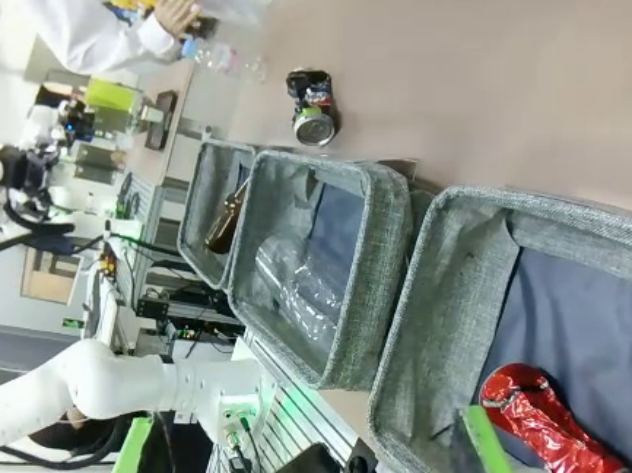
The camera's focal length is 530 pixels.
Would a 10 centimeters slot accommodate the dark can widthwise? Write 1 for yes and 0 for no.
1

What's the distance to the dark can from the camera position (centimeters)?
70.5 centimeters

